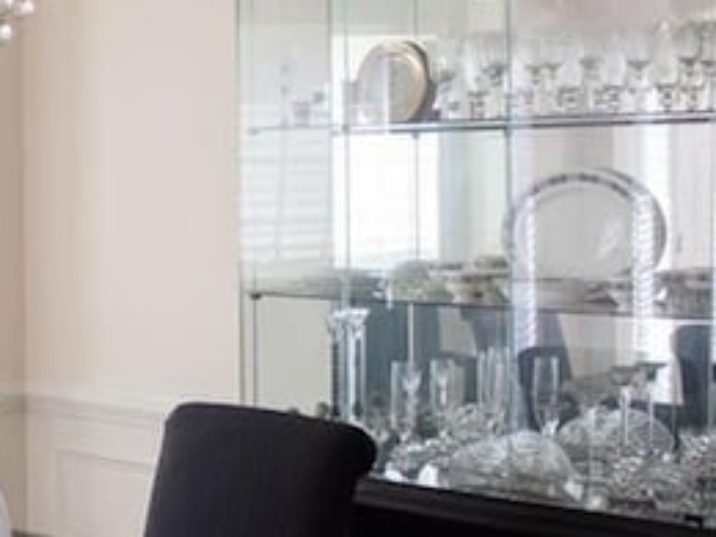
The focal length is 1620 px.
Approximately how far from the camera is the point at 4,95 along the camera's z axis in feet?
16.4

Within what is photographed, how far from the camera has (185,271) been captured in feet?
15.1

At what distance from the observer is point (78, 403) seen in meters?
4.87

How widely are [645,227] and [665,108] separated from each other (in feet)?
0.80

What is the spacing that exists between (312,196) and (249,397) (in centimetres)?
54

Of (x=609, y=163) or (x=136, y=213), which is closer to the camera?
(x=609, y=163)

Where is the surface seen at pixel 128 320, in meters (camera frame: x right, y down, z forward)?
(-0.68, 0.16, 4.75)

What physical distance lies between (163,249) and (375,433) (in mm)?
1119

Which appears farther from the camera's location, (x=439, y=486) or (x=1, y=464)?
(x=1, y=464)

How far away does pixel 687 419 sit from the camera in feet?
11.0

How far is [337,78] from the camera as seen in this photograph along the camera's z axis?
3.91m

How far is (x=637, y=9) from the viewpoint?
3.41 metres

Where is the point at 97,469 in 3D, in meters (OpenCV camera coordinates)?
(-0.79, 0.61, 4.84)

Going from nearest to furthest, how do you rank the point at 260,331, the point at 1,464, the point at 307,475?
1. the point at 307,475
2. the point at 260,331
3. the point at 1,464

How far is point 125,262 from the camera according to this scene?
15.6 feet

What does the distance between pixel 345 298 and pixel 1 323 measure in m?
1.56

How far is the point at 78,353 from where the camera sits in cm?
491

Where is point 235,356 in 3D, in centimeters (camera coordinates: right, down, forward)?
(-34, 24, 445)

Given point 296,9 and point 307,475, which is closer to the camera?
point 307,475

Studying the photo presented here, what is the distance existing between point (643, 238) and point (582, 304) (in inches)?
7.5

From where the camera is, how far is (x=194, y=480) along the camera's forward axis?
10.1 ft

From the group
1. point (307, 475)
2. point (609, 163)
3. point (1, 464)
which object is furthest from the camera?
point (1, 464)

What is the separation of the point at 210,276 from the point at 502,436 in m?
1.23
